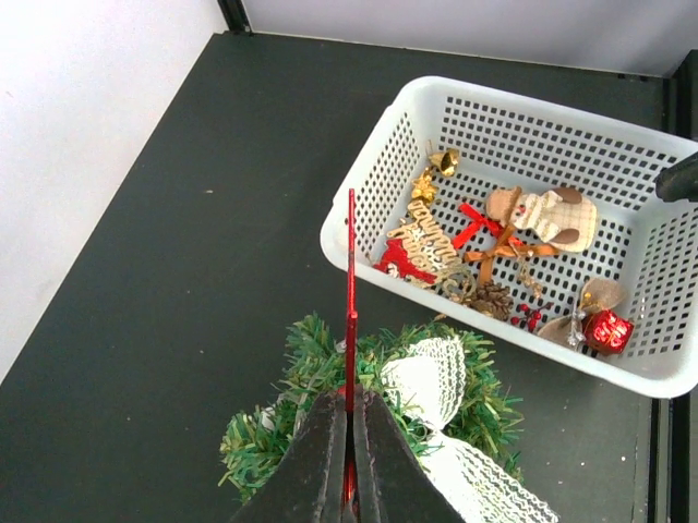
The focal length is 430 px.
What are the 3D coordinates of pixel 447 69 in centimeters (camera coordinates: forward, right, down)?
(64.9, 14.8, -29.7)

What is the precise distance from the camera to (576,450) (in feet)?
1.364

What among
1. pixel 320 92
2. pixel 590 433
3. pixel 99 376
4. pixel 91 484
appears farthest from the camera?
pixel 320 92

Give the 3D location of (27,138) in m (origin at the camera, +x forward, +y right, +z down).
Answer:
(0.487, -0.371, -0.144)

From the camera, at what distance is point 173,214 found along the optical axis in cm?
59.5

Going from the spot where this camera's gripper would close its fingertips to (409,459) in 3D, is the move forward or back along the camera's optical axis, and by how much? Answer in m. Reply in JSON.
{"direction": "back", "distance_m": 0.033}

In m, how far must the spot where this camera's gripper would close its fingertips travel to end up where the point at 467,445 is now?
0.138

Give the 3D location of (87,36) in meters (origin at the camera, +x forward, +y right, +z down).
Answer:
(0.527, -0.327, -0.284)

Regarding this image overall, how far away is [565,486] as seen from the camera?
40.5 centimetres

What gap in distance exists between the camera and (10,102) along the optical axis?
0.460m

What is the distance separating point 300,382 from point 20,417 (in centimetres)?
46.1

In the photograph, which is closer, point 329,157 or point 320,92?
point 329,157

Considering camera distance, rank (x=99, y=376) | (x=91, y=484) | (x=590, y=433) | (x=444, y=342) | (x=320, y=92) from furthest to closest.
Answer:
(x=320, y=92) > (x=99, y=376) > (x=91, y=484) > (x=590, y=433) > (x=444, y=342)

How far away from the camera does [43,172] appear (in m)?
0.512

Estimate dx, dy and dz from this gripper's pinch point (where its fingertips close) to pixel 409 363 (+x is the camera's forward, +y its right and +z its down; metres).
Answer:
(0.126, 0.030, 0.018)

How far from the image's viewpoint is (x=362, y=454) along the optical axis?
66mm

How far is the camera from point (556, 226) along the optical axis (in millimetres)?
488

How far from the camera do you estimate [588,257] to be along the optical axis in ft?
1.607

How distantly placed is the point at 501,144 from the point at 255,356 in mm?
388

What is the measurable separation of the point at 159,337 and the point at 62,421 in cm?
14.1

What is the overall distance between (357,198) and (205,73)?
423 millimetres

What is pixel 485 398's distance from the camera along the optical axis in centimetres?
22.7

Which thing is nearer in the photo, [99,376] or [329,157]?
[99,376]

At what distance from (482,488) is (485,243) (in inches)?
13.88

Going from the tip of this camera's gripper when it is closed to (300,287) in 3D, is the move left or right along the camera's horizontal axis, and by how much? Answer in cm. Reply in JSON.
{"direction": "left", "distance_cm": 6.2}

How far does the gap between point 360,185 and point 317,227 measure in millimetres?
119

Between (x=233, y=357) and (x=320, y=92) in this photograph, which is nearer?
(x=233, y=357)
